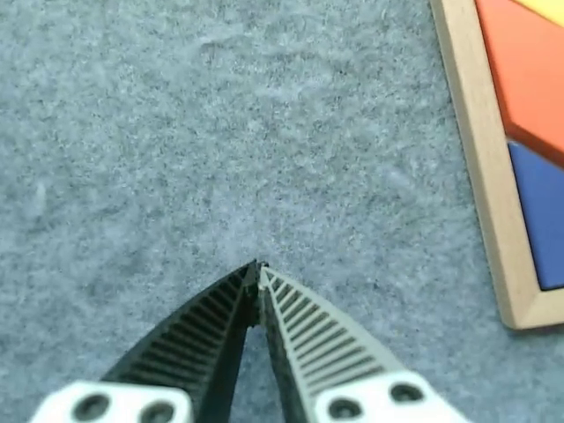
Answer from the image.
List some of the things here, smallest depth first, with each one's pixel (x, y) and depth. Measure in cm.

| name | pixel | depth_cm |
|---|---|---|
| blue puzzle piece | [540, 182] | 12.6 |
| orange puzzle piece | [525, 48] | 12.7 |
| wooden puzzle tray | [503, 60] | 12.8 |

